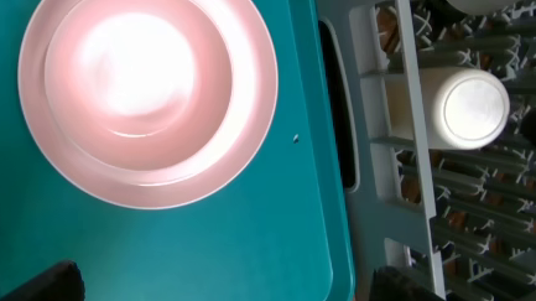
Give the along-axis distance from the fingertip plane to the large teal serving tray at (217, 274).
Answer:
19.2 centimeters
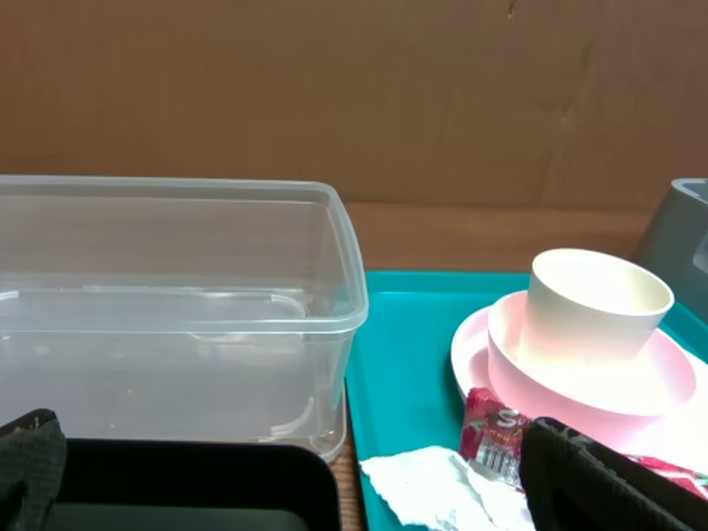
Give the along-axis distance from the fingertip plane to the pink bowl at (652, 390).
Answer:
15.1 centimeters
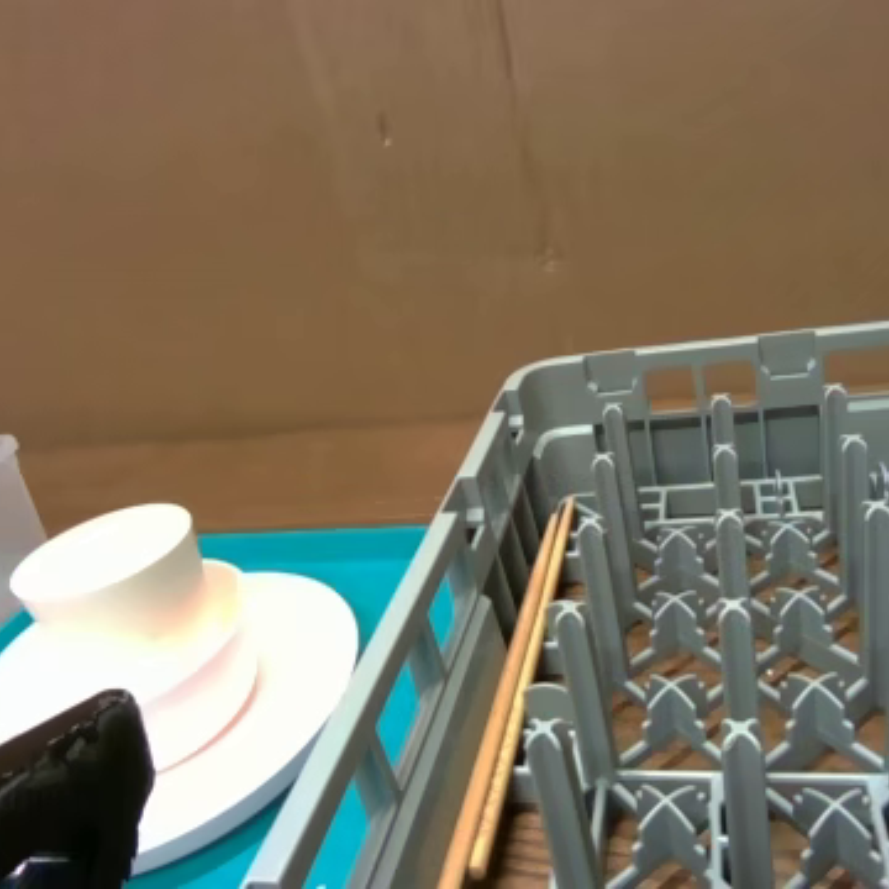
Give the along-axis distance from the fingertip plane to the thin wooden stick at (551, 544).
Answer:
29.6 centimeters
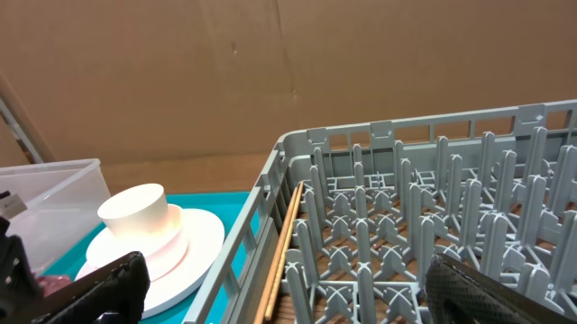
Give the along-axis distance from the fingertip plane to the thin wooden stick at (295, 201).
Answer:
29.0 centimeters
